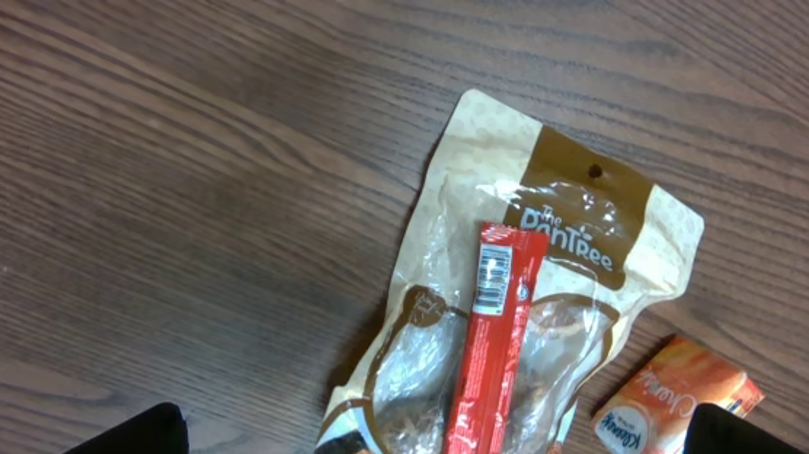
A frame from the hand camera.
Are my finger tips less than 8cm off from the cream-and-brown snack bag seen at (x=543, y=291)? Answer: nope
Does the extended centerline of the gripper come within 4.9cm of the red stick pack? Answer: nope
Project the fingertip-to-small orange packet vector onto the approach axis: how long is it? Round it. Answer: In the pointing direction, the distance still to close between the jaws and the small orange packet is 12cm.
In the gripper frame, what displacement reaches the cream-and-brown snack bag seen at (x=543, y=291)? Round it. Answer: The fingertips will meet the cream-and-brown snack bag seen at (x=543, y=291) after a gripper-frame move of 6cm right, 4cm down and 13cm forward.
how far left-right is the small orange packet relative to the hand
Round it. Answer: The left/right displacement of the small orange packet relative to the tool tip is 13cm right.
